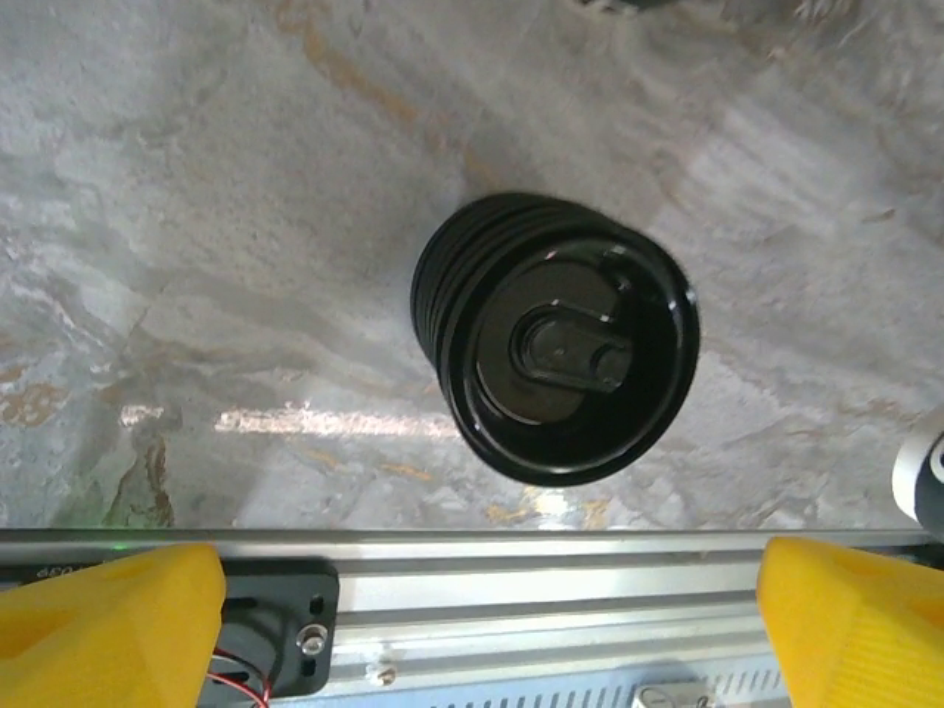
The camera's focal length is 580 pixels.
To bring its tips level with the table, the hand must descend 6.9 in.
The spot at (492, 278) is 3.4 in above the table.
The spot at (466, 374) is 3.4 in above the table.
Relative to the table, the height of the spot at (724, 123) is 0.0 in.
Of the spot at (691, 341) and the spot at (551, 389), the spot at (691, 341) is higher.
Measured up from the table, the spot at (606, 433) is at 3.1 in.
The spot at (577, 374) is 2.8 in above the table.
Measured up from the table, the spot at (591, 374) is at 2.9 in.
